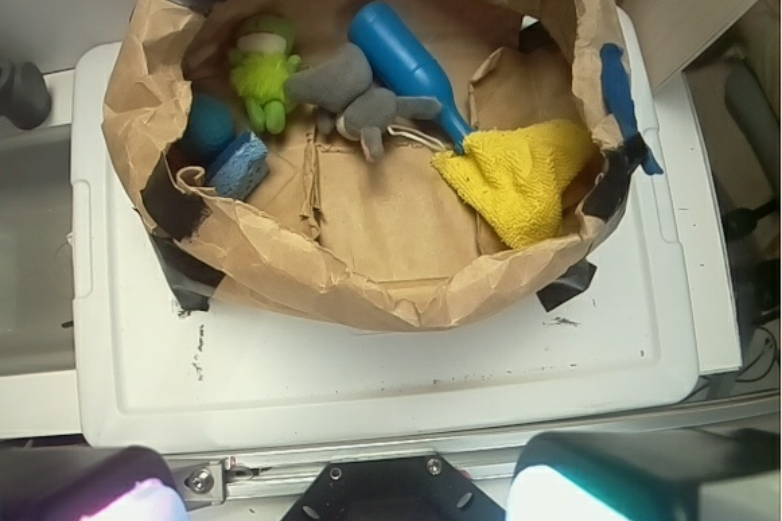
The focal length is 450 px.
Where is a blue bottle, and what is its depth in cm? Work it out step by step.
Pixel: (404, 63)
Edge pixels: (357, 12), (463, 137)
Apparent size = sqrt((463 - 357)^2 + (137 - 12)^2) = 164 px
True size: about 10.2 cm
Depth = focal length * true size / apparent size = 450 * 10.2 / 164 = 28.0 cm
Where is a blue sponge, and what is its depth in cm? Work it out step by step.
Pixel: (237, 162)
Edge pixels: (223, 152), (258, 183)
Apparent size = sqrt((258 - 223)^2 + (183 - 152)^2) = 47 px
True size: about 2.8 cm
Depth = focal length * true size / apparent size = 450 * 2.8 / 47 = 26.8 cm
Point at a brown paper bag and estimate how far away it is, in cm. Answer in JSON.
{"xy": [364, 291], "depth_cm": 16.3}
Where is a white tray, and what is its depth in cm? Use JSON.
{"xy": [392, 380], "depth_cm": 27.9}
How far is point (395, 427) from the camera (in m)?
0.276
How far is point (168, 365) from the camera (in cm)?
28.6
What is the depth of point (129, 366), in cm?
28.7
